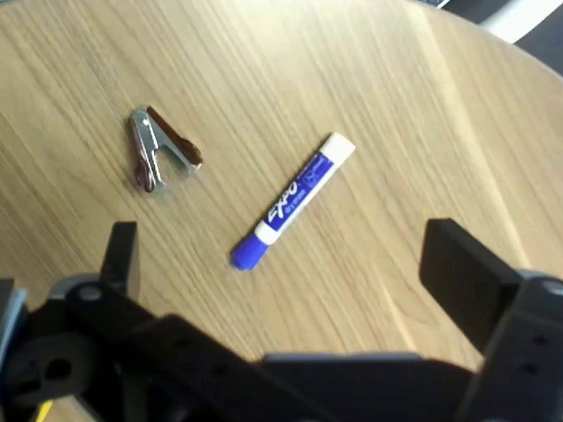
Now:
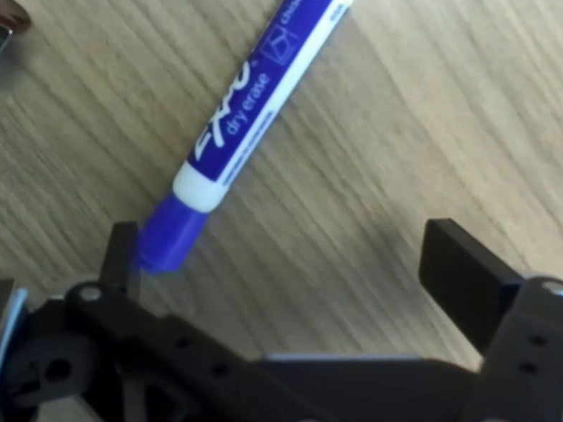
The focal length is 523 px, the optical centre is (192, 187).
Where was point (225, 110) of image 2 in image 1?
[284, 202]
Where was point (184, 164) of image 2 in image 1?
[261, 221]
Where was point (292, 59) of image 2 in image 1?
[315, 185]
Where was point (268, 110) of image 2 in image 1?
[302, 204]
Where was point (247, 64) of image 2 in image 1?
[295, 183]
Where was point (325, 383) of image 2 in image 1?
on the gripper
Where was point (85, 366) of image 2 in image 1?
on the gripper
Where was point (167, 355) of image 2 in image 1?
on the gripper
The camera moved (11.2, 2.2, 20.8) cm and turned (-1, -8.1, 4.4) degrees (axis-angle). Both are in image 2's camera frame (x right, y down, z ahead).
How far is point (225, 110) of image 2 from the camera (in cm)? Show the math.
Same point in image 1: (284, 202)
Lens distortion: small
With the camera's turn undone = (284, 202) rotated by (1, 8.1, -4.4) degrees = (363, 183)
Shift in x = 363 - 225 = 138 px
Pixels from centre = 363 - 192 = 171 px
Depth = (focal length · move right - pixels from centre · move ahead) / shift = (523 · 11.2 - 171 · 20.8) / 138 = (5857.6 - 3556.8) / 138 = 2300.8 / 138 = 16.7 cm
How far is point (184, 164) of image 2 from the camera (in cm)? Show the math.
Same point in image 1: (261, 221)
Lens distortion: small
With the camera's turn undone = (261, 221) rotated by (1, 8.1, -4.4) degrees = (340, 204)
Shift in x = 340 - 184 = 156 px
Pixels from centre = 340 - 192 = 148 px
Depth = (focal length · move right - pixels from centre · move ahead) / shift = (523 · 11.2 - 148 · 20.8) / 156 = (5857.6 - 3078.4) / 156 = 2779.2 / 156 = 17.8 cm
